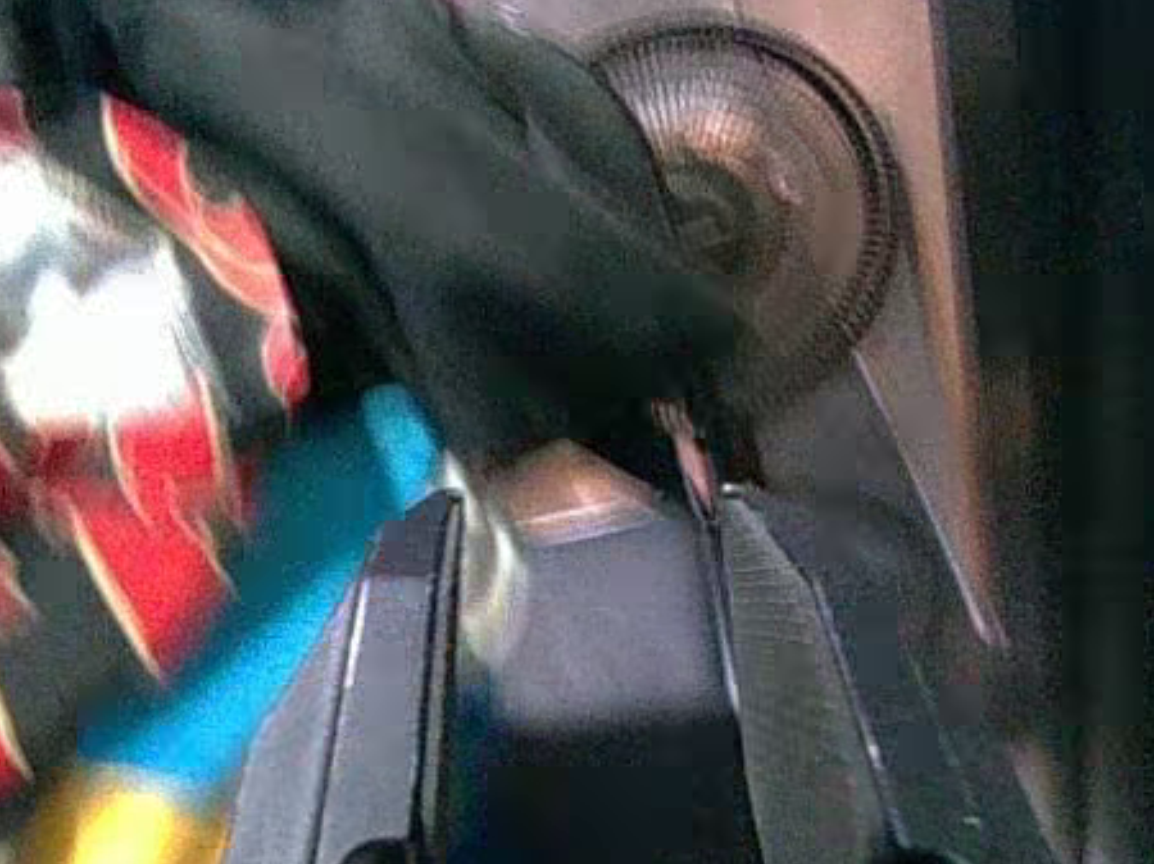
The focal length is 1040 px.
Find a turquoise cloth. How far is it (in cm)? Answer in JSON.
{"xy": [352, 473], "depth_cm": 21.5}
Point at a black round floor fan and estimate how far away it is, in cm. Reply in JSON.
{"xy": [770, 147], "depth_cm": 78.5}
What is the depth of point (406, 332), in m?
0.226
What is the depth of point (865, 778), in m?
0.070
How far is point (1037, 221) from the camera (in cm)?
31.6
